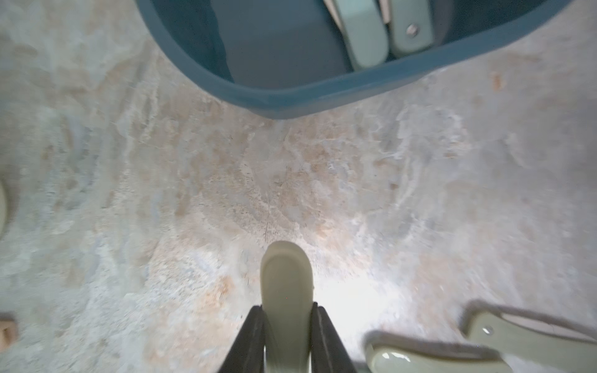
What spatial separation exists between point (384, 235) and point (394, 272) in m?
0.025

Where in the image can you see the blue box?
(274,103)

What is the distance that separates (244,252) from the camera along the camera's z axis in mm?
141

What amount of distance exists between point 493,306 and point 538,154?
0.095 m

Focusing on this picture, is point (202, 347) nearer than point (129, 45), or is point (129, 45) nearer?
point (129, 45)

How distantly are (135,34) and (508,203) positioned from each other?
253 mm

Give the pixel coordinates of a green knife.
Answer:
(286, 274)

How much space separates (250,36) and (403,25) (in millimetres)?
89

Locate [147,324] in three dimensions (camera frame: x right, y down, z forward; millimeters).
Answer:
(-103, 87, 150)

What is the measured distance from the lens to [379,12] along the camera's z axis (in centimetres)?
11.7

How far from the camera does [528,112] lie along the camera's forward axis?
126 mm

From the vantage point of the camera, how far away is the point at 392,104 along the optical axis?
0.127 m

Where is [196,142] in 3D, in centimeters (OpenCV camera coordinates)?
(-6.1, -3.1, 13.4)

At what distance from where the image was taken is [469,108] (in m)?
0.126

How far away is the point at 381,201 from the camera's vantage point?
134 millimetres

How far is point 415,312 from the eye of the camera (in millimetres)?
140

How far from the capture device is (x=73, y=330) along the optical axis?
15.3 centimetres

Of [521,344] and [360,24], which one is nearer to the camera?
[360,24]
